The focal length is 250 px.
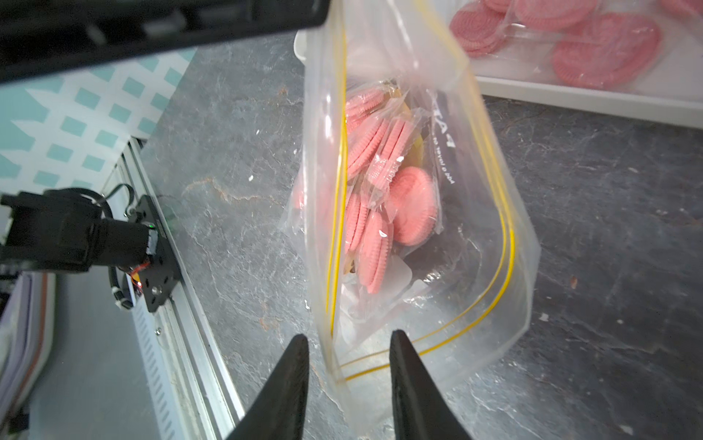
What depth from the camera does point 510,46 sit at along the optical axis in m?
0.19

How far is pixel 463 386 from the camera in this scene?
0.16 meters

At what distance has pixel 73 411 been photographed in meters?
0.40

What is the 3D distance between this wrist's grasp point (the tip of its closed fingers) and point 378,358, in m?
0.11

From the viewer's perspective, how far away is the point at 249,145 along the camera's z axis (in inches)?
12.90

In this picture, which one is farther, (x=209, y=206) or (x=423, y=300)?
(x=209, y=206)

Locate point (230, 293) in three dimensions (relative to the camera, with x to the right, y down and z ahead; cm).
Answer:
(-13.2, 8.7, 28.4)

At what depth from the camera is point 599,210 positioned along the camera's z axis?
5.72 inches

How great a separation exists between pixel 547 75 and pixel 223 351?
0.37 m

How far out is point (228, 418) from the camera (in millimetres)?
245

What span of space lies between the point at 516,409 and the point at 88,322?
25.08 inches

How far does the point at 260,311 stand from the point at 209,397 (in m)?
0.11

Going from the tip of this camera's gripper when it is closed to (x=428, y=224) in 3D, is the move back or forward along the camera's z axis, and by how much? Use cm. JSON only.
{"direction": "forward", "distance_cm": 4.7}

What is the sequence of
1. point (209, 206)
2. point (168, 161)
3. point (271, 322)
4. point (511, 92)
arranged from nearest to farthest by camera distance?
point (511, 92)
point (271, 322)
point (209, 206)
point (168, 161)

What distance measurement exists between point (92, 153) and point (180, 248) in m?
0.38

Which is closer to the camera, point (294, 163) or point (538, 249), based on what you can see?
point (538, 249)

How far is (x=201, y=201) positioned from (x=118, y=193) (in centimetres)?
30.0

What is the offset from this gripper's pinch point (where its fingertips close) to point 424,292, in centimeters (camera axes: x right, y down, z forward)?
(5.8, 0.4, 8.6)

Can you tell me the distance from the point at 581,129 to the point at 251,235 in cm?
30.2

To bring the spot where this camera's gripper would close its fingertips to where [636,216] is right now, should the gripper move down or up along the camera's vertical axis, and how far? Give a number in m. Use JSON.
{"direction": "up", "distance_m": 0.049}

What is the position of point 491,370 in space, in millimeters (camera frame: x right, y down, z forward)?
(91, 92, 153)

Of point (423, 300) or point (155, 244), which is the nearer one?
point (423, 300)

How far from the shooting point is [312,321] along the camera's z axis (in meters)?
0.22

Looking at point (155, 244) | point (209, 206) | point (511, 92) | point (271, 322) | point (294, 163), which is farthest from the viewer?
point (155, 244)

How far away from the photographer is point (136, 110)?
533 mm

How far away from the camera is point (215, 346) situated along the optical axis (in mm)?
278

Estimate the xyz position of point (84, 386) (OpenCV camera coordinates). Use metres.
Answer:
(-0.421, 0.261, 0.397)
